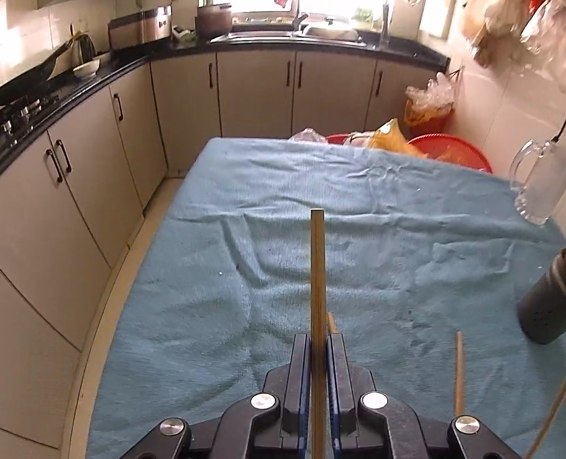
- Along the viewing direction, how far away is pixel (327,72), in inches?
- 48.7 inches
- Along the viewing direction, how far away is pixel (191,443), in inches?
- 2.3 inches
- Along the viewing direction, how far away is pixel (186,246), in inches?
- 13.5 inches
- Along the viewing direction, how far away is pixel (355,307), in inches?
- 11.3 inches
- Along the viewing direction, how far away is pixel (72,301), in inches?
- 33.6 inches
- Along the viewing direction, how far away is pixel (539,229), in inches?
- 15.6 inches
